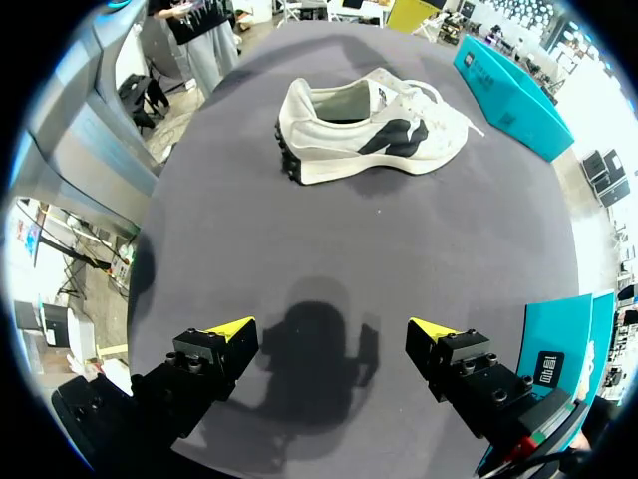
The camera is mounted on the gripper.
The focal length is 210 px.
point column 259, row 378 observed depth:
7.7 inches.
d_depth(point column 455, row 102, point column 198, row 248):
4.3 inches.
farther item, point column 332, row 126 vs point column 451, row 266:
Point column 451, row 266.
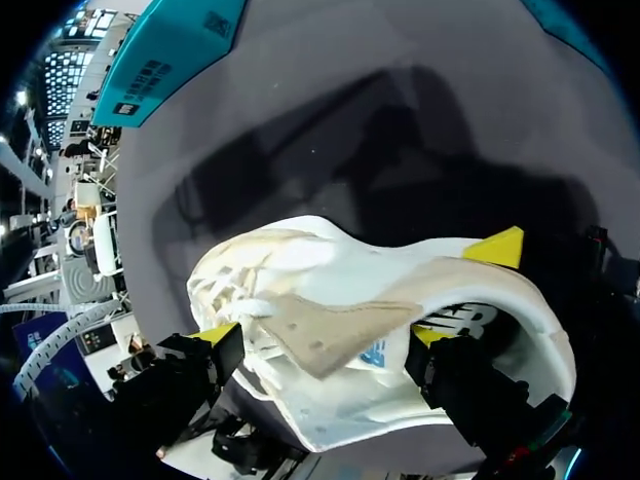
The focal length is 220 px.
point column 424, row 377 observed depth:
2.7 inches.
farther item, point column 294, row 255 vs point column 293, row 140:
Point column 293, row 140.
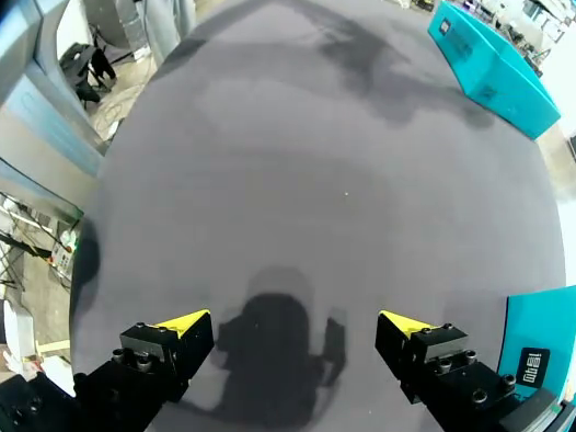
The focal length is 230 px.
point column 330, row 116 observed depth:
11.5 inches.
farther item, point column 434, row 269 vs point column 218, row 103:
Point column 218, row 103.
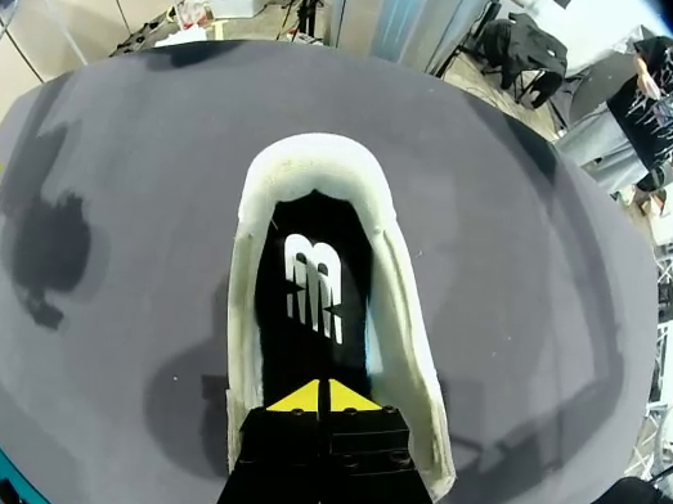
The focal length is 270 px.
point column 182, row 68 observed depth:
8.8 inches.
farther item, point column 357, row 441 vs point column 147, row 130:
Point column 147, row 130.
